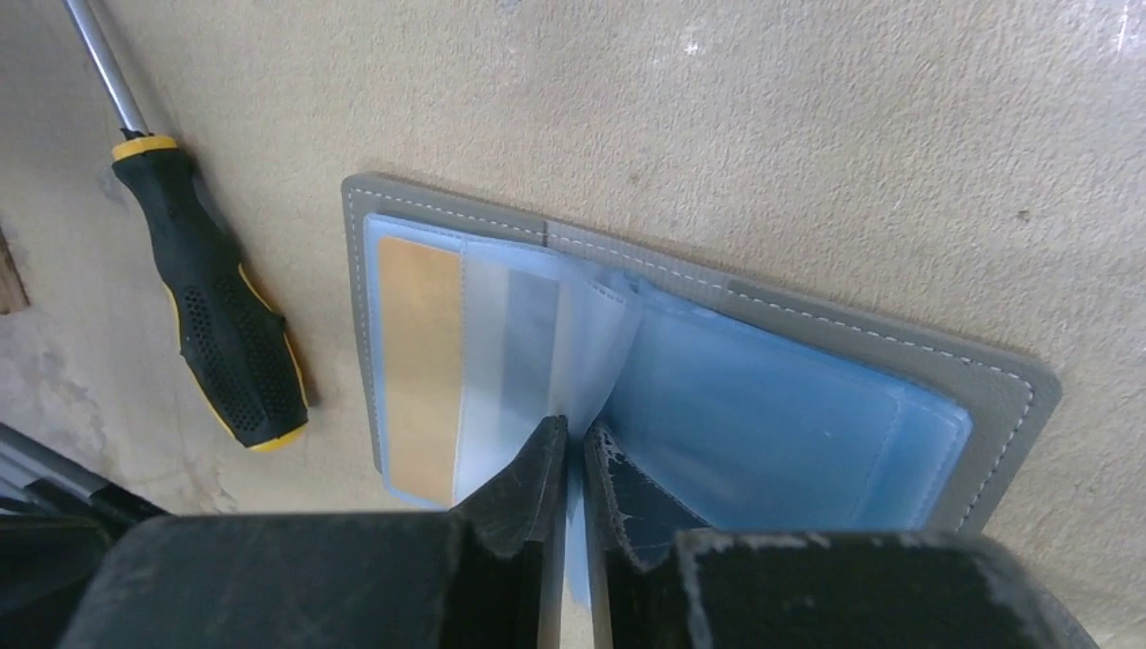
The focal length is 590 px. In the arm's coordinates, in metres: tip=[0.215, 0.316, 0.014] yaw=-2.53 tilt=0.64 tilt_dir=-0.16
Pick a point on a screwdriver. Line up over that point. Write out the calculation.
Screwdriver: pixel (237, 350)
Going straight down, the gripper lands at: (590, 423)
Gap right in the image ≈ -0.109 m
Gap up in the image ≈ 0.008 m
Image right, in the arm's axes = (cos(yaw), sin(yaw)) = (cos(-2.53), sin(-2.53)) = (-0.819, -0.574)
Image up, in the arm's axes = (-sin(yaw), cos(yaw)) = (0.574, -0.819)
Move = gap right × image right + gap up × image up = -0.109 × (-0.819, -0.574) + 0.008 × (0.574, -0.819) = (0.094, 0.056) m
Goal = tip + move = (0.215, 0.316) + (0.094, 0.056) = (0.309, 0.372) m
Distance to move = √(0.094² + 0.056²) = 0.109 m
Already lined up (within 0.02 m)? 0.109 ≥ 0.02, so no
